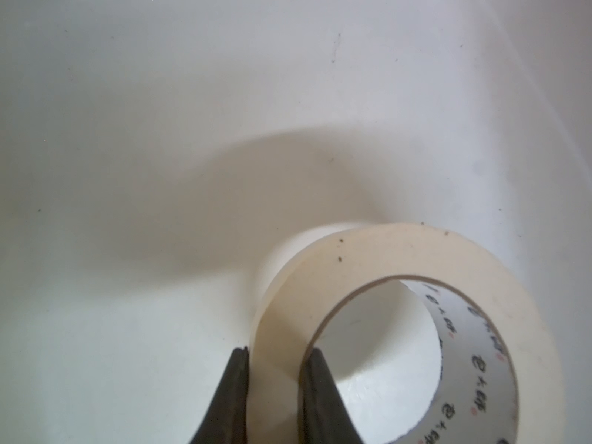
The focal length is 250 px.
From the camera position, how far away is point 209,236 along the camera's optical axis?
0.445 ft

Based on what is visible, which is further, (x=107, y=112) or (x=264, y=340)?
(x=107, y=112)

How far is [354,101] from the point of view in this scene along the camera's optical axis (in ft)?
0.494

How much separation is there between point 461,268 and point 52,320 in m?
0.191

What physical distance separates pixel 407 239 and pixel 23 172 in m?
0.182

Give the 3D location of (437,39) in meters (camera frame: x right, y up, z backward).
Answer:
(0.086, 0.105, -0.159)

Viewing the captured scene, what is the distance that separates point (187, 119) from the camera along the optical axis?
0.132 meters

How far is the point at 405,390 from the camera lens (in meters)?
0.164

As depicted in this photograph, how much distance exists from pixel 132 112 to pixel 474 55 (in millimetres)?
206

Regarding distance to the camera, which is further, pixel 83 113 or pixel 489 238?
pixel 489 238

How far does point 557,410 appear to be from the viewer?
0.324ft

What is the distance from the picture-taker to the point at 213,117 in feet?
0.442

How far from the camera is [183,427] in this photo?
13.5 centimetres

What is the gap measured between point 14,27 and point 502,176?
0.286 metres

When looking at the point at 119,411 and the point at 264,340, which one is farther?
the point at 119,411

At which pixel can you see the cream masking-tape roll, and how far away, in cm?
[404,249], 9.2 cm

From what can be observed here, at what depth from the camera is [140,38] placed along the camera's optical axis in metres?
0.127

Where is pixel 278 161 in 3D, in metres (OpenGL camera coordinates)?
(-0.011, 0.032, -0.142)
